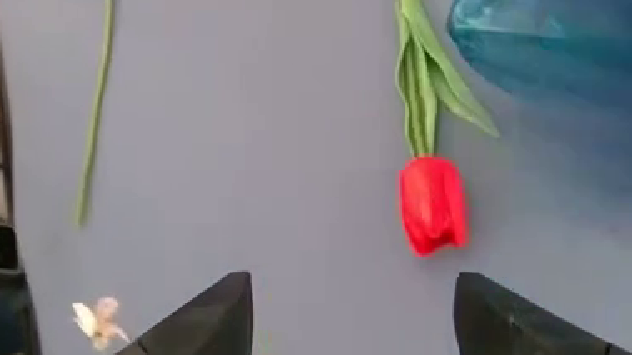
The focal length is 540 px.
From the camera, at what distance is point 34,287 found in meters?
0.41

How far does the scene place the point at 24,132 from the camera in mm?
470

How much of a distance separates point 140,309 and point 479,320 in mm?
307

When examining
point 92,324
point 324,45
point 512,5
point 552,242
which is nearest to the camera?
point 512,5

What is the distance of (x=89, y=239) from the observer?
39.7 cm

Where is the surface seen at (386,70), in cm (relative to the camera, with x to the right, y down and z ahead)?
(4.0, -6.1, 31.5)

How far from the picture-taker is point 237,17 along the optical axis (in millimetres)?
382

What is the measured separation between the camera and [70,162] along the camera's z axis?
42.9 centimetres

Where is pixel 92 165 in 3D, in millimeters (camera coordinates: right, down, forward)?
(-174, -9, 416)

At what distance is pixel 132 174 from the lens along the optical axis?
39.2 centimetres

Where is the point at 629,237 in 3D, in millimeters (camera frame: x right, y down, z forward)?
(137, 26, 236)

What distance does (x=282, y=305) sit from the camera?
0.31m

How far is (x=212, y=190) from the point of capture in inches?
13.89

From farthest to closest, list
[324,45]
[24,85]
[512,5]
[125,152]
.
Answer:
[24,85]
[125,152]
[324,45]
[512,5]

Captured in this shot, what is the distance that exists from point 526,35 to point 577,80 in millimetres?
34

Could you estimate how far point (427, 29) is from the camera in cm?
30.1

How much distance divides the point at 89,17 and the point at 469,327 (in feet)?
1.52

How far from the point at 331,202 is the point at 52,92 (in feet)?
0.97

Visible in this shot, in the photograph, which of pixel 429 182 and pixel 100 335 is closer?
pixel 429 182

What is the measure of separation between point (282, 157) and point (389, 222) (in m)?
0.08

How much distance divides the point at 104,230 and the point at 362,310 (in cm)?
21.3

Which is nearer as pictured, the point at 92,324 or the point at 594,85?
the point at 594,85

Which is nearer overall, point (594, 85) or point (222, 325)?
point (222, 325)
